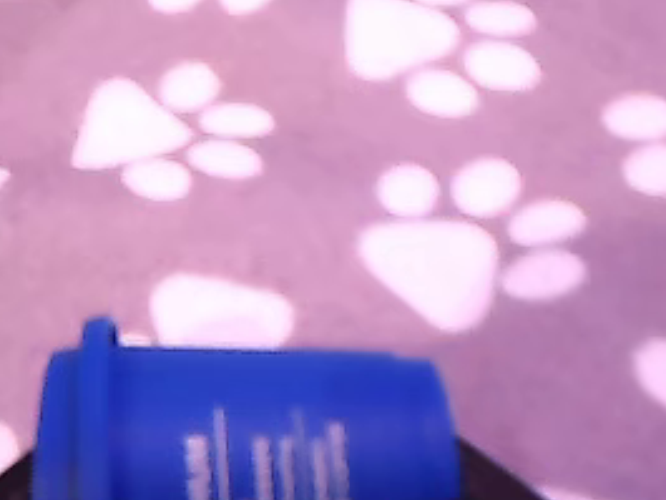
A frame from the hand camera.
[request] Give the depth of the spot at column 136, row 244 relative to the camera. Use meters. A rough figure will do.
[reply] 0.19 m
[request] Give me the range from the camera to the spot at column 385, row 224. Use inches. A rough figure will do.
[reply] 8 in
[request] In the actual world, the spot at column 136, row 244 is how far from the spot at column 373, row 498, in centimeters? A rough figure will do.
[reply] 8 cm
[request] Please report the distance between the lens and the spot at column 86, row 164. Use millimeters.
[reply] 198 mm
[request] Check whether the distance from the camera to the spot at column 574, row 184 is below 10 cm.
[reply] no
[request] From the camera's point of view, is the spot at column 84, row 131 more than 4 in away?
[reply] yes
